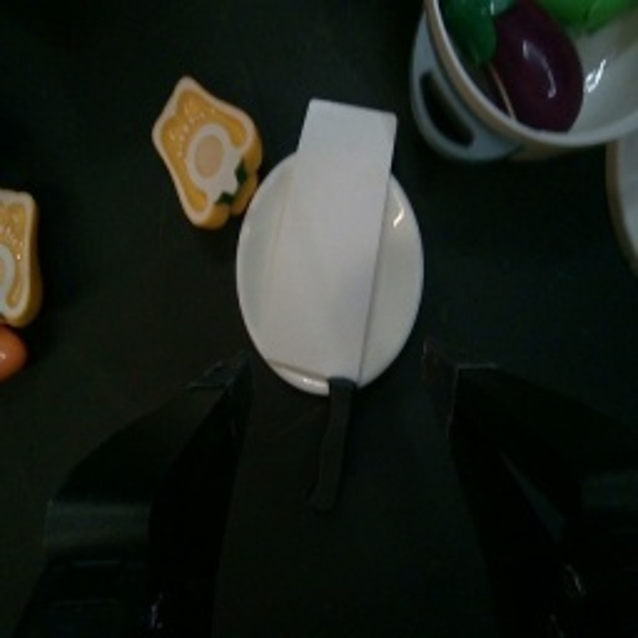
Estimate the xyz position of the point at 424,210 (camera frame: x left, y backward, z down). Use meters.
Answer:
(-0.058, -0.219, -0.045)

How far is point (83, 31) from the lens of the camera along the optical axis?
0.776ft

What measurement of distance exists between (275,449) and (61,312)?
0.490 ft

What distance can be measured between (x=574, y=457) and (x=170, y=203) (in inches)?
8.77

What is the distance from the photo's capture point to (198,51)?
229 millimetres

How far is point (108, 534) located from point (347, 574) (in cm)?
18.8

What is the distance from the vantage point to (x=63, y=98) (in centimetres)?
23.9

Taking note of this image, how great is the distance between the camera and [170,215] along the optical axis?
0.234 meters

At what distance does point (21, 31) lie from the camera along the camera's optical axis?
0.241 metres

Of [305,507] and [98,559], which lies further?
[305,507]

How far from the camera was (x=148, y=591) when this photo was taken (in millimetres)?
68

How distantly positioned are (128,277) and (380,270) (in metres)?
0.151

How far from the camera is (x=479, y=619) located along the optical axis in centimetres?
22.2

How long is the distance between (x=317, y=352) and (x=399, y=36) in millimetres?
140

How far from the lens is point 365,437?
22.6cm

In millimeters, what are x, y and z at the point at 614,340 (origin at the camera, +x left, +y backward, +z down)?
(-160, -211, 9)

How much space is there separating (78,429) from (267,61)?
0.673 ft

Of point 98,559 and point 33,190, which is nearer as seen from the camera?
point 98,559

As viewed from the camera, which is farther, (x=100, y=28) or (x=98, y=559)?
(x=100, y=28)

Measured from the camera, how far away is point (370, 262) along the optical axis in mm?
213

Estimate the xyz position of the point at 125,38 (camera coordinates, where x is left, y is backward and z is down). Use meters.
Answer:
(0.118, -0.234, -0.126)
